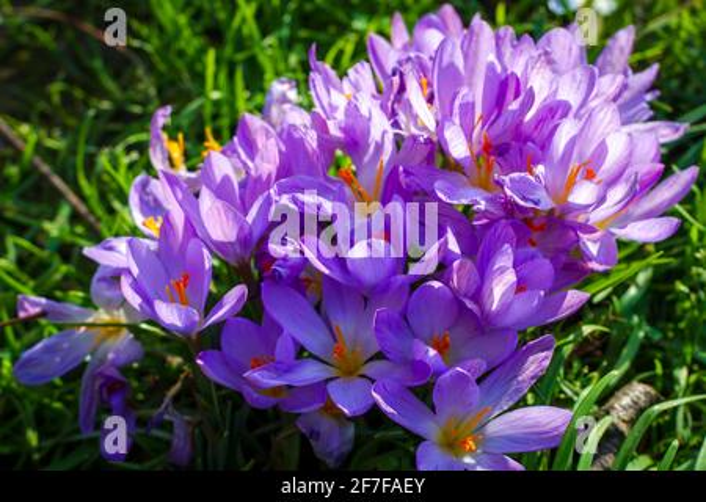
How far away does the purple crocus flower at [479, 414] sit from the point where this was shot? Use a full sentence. The estimated depth of the purple crocus flower at [479, 414] from the camera is 18.4 in.
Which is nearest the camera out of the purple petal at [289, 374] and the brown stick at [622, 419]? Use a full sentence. The purple petal at [289, 374] and the brown stick at [622, 419] differ in depth, and the closer of them is the purple petal.
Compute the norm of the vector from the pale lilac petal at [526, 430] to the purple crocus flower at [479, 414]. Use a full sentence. The actual distance between the pale lilac petal at [526, 430] and the purple crocus flower at [479, 414] is close to 0.6 in.
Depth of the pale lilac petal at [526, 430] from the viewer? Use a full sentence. From the lens, the pale lilac petal at [526, 430] is about 18.3 in away.
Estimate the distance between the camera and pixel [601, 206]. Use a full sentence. The camera's distance to pixel [601, 206] comes out to 19.3 in.
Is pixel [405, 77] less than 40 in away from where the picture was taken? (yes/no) yes
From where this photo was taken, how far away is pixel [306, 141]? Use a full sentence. Pixel [306, 141] appears at a camera distance of 19.4 in.
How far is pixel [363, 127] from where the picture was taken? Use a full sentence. The range from the camera to pixel [363, 127] is 19.5 in.
